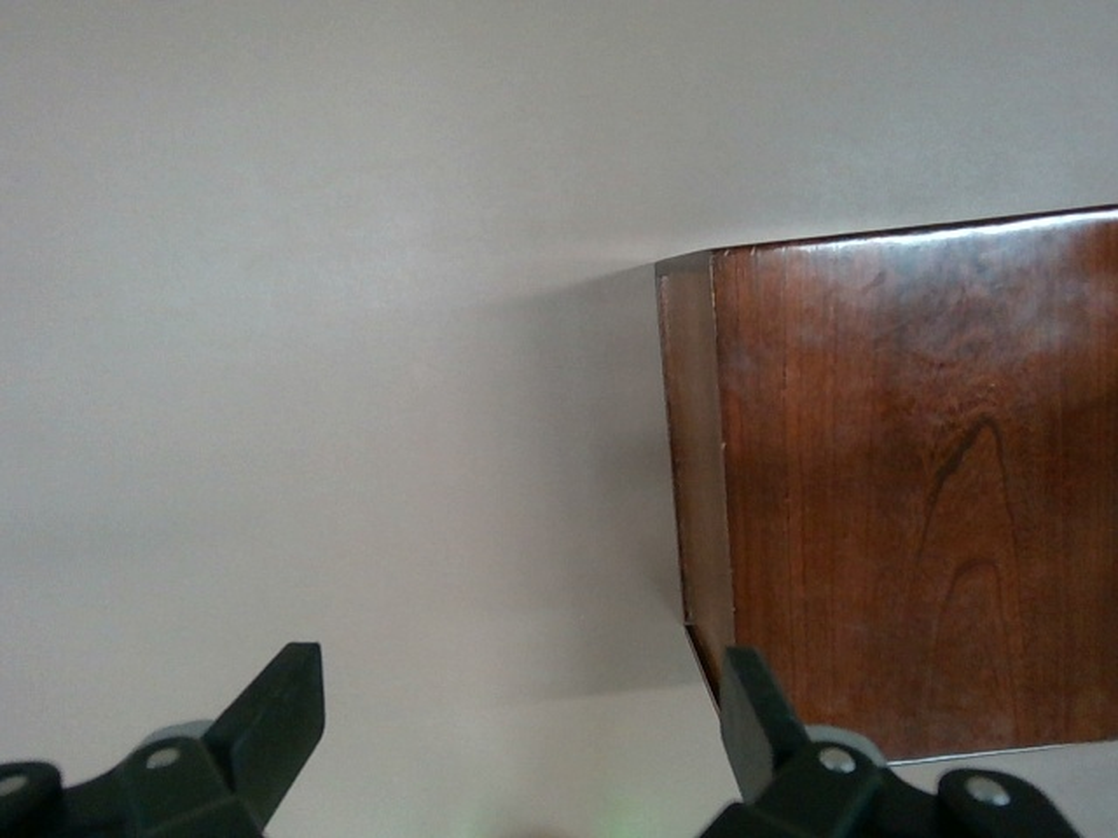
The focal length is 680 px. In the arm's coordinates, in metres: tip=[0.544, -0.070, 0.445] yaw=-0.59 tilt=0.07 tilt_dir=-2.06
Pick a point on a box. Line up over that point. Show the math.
Box: at (909, 491)
Spot straight below the gripper: (549, 415)
Error right in the image ≈ 0.219 m
Error up in the image ≈ -0.020 m
Image right, in the arm's axes = (cos(yaw), sin(yaw)) = (cos(-0.59), sin(-0.59)) = (0.831, -0.556)
Image up, in the arm's axes = (-sin(yaw), cos(yaw)) = (0.556, 0.831)
Move = error right * image right + error up * image up = 0.219 * (0.831, -0.556) + (-0.020) * (0.556, 0.831) = (0.171, -0.138) m
Target = tip + move = (0.544, -0.070) + (0.171, -0.138) = (0.715, -0.208) m
Distance to move = sqrt(0.171^2 + (-0.138)^2) = 0.220 m
Lined up already (within 0.02 m)? 0.220 >= 0.02, so no
